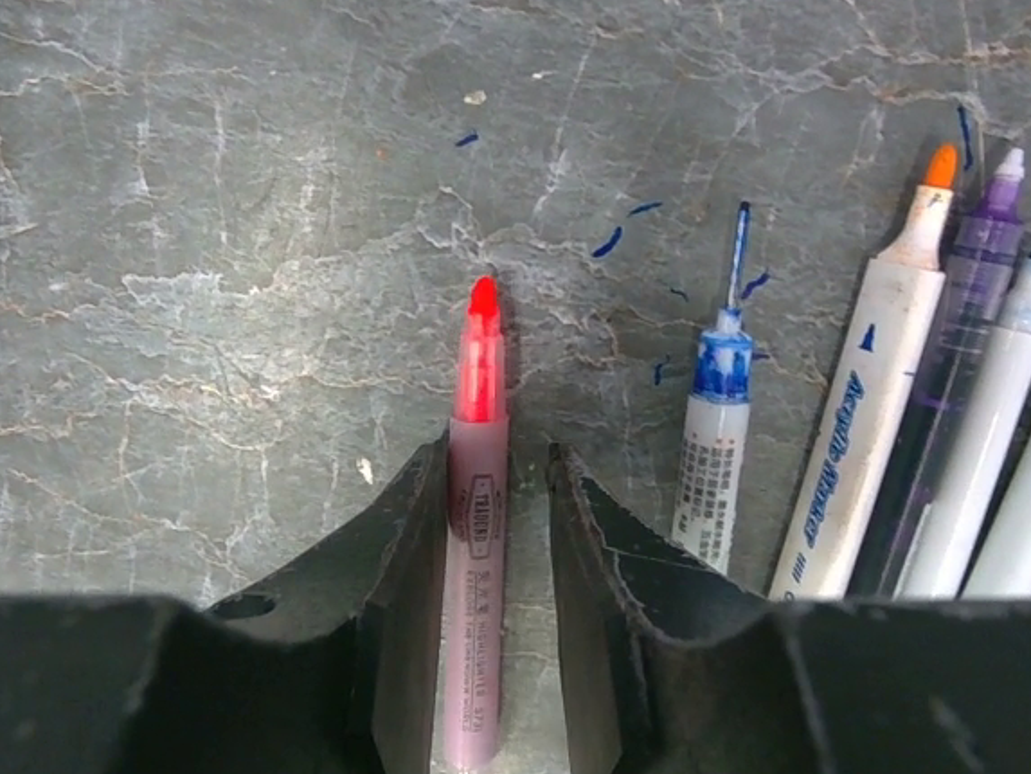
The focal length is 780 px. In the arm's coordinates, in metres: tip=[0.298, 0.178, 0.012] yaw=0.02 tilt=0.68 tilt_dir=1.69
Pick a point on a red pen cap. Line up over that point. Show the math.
Red pen cap: pixel (481, 351)
Spot straight below the gripper: (498, 458)
Gap right in the picture ≈ -0.003 m
Gap up in the picture ≈ 0.022 m
Picture right, in the arm's axes = (cos(yaw), sin(yaw)) = (cos(0.02), sin(0.02)) = (1.000, 0.020)
Picture up, in the arm's axes = (-sin(yaw), cos(yaw)) = (-0.020, 1.000)
Move = gap right × picture right + gap up × picture up = -0.003 × (1.000, 0.020) + 0.022 × (-0.020, 1.000) = (-0.003, 0.022) m
Goal = tip + move = (0.298, 0.178) + (-0.003, 0.022) = (0.295, 0.200) m
Distance to move = √((-0.003)² + 0.022²) = 0.022 m
Lined up already (within 0.02 m)? 0.022 ≥ 0.02, so no
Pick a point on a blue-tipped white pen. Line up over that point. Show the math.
Blue-tipped white pen: pixel (726, 350)
Spot straight below the gripper: (498, 458)
Gap right in the picture ≈ 0.040 m
Gap up in the picture ≈ 0.023 m
Picture right, in the arm's axes = (cos(yaw), sin(yaw)) = (cos(0.02), sin(0.02)) = (1.000, 0.020)
Picture up, in the arm's axes = (-sin(yaw), cos(yaw)) = (-0.020, 1.000)
Move = gap right × picture right + gap up × picture up = 0.040 × (1.000, 0.020) + 0.023 × (-0.020, 1.000) = (0.040, 0.024) m
Goal = tip + move = (0.298, 0.178) + (0.040, 0.024) = (0.338, 0.202) m
Distance to move = √(0.040² + 0.024²) = 0.047 m
Lined up already (within 0.02 m)? 0.047 ≥ 0.02, so no
